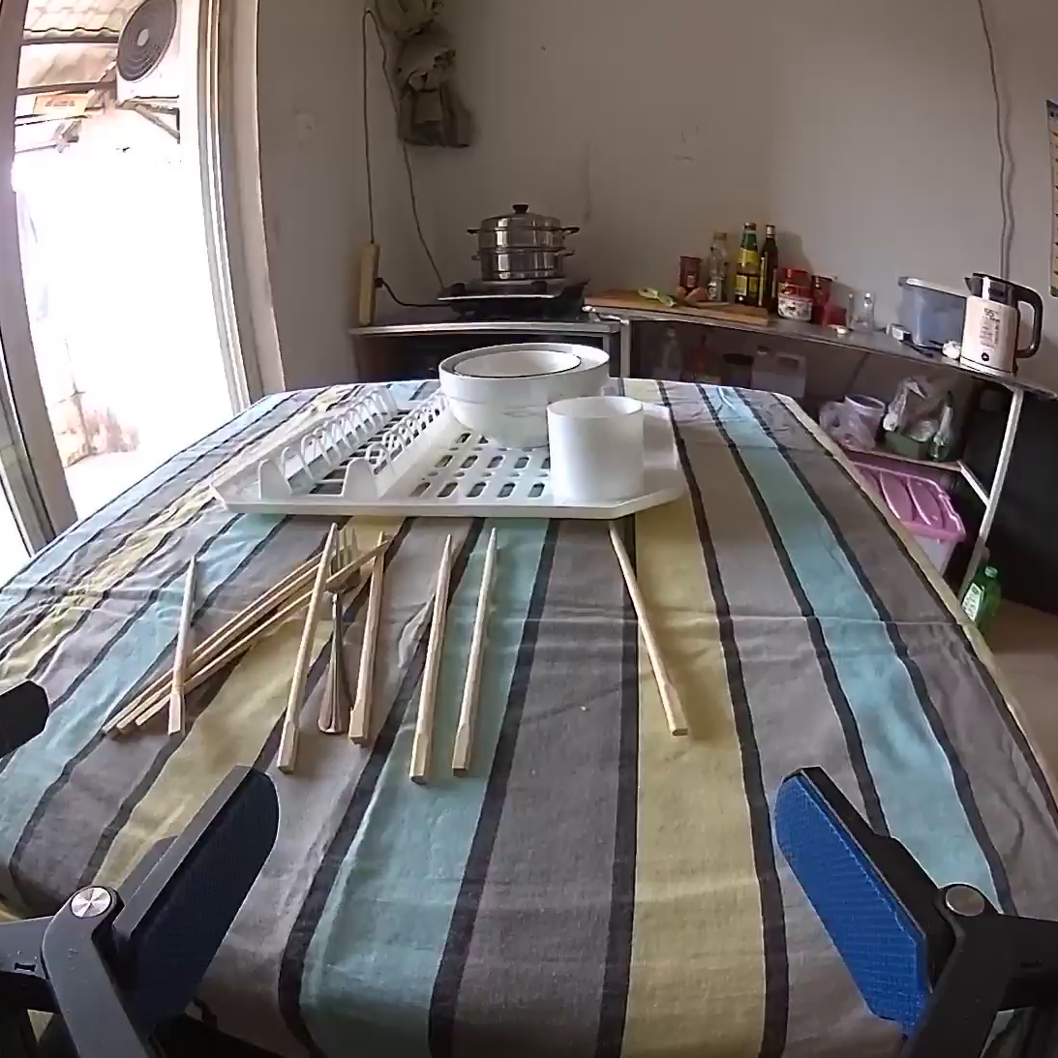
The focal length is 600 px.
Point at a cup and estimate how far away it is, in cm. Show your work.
Location: (592, 434)
Endpoints: (548, 451), (644, 449)
Apparent size = √((644 - 548)² + (451 - 449)²) = 96 px
Physical size ≈ 6.6 cm
Distance from the camera = focal length · physical size / apparent size = 600 · 6.6 / 96 = 41.2 cm
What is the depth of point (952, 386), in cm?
125.8
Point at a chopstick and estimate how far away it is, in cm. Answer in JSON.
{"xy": [641, 613], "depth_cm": 31.3}
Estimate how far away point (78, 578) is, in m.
0.38
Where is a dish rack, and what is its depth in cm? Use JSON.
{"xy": [405, 464], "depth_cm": 48.0}
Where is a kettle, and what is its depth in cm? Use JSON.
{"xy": [990, 337], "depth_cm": 94.2}
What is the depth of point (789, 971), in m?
0.15
